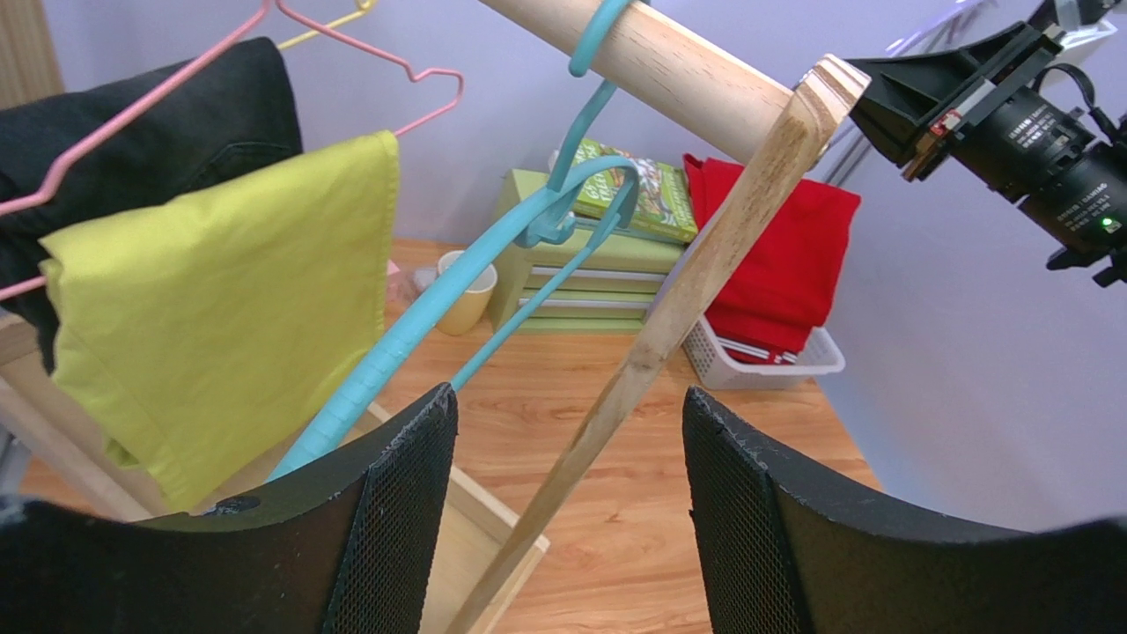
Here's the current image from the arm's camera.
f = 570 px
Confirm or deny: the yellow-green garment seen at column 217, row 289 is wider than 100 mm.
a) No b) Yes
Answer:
b
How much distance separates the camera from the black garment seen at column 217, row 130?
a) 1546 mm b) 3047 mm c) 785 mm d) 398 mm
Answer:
d
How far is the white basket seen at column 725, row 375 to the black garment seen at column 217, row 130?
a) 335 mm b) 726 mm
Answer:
b
